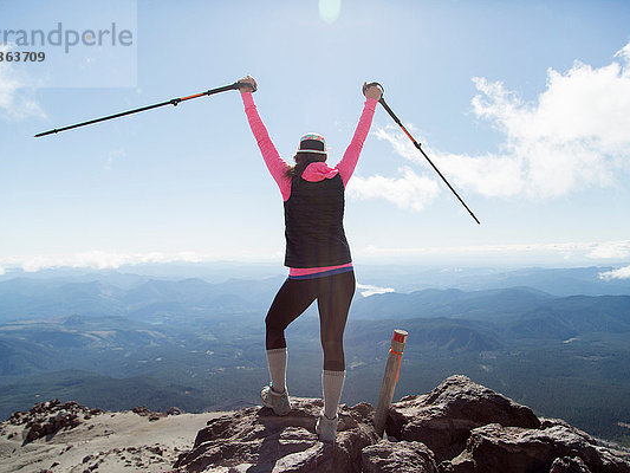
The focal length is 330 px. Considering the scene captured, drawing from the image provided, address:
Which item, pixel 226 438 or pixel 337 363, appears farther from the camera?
pixel 226 438

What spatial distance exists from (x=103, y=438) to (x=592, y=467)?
15.8 meters

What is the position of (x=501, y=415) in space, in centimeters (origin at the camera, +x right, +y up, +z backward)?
(407, -390, -722)

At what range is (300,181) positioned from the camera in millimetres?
4393

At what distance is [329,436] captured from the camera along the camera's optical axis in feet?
15.9

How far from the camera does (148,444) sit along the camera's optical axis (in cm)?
1249

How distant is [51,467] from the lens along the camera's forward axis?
34.8 feet

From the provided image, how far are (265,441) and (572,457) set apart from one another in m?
4.91

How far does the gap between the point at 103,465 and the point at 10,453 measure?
19.8 ft

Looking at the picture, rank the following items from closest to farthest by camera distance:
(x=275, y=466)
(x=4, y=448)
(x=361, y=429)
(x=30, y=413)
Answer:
(x=275, y=466), (x=361, y=429), (x=4, y=448), (x=30, y=413)

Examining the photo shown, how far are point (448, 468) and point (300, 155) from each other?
5850 mm

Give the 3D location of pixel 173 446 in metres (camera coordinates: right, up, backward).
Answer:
(-5.34, -7.88, -12.38)

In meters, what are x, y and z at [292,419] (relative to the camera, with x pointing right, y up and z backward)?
(-0.42, -3.42, -6.20)

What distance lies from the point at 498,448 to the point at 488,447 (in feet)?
0.51

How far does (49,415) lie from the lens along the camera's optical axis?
15327 mm

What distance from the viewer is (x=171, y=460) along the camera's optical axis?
10.8 metres

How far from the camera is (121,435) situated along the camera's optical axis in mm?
13540

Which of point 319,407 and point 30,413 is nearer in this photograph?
point 319,407

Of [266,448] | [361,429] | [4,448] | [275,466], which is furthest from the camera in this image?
[4,448]

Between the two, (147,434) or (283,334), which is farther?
(147,434)

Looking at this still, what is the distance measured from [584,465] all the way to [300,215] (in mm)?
5734

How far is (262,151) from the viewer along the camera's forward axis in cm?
483

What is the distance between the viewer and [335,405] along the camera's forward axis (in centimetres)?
473
